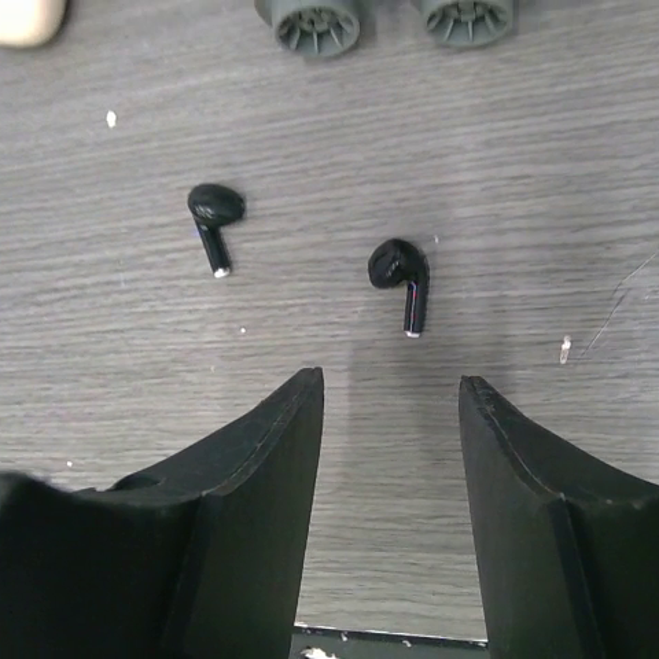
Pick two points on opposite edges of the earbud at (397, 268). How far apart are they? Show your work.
Physical size ≈ 2.5 cm
Opposite edges: (381, 244), (424, 309)
Size in pixels = √((424 − 381)² + (309 − 244)²) = 78 px
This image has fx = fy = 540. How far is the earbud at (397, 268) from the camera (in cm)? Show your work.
Depth = focal length × physical size / size in pixels = 540 × 2.5 / 78 = 17.3 cm
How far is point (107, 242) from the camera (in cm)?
20.4
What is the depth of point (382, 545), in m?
0.183
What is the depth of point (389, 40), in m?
0.178
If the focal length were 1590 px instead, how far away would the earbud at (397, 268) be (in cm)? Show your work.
Depth = focal length × physical size / size in pixels = 1590 × 2.5 / 78 = 51.0 cm
